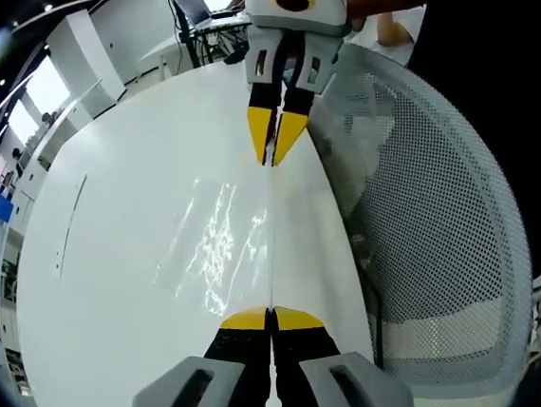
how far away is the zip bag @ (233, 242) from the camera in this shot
~242 millimeters.
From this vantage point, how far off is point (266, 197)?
~269 millimeters.
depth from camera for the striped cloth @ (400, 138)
There isn't a striped cloth in this view.
